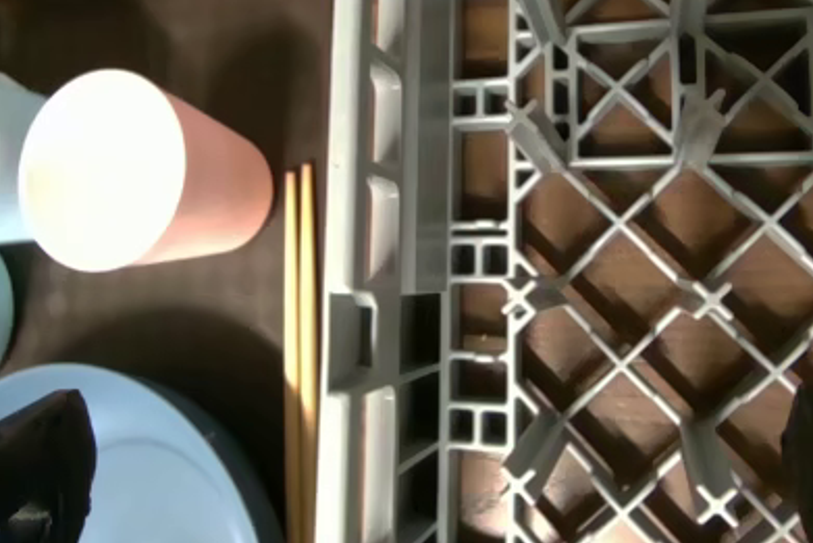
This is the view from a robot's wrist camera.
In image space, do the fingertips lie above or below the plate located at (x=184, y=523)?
above
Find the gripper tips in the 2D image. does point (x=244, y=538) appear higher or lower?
lower
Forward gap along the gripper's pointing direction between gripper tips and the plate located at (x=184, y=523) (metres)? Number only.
0.152
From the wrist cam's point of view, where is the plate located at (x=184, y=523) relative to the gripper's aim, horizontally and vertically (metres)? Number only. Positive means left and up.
[0.123, -0.200]
